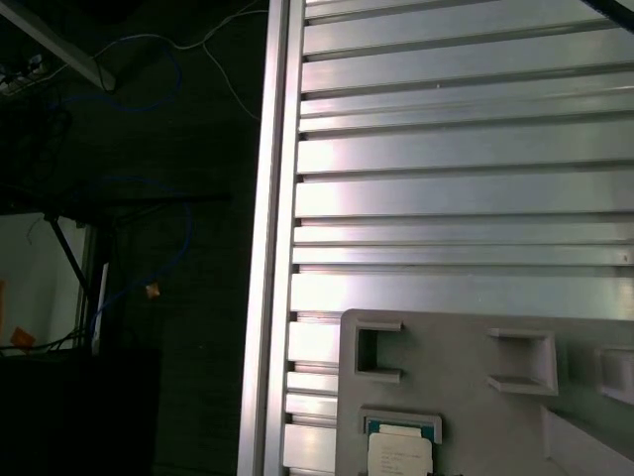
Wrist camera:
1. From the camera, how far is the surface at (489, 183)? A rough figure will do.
Close to 12 inches.
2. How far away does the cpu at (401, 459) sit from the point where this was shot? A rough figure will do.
The camera is 12 inches from the cpu at (401, 459).
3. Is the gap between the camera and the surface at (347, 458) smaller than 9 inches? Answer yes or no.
no
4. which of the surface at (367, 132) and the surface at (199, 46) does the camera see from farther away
I think the surface at (199, 46).
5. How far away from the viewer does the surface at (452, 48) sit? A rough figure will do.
13 inches from the camera.
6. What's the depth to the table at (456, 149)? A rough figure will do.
Close to 12 inches.
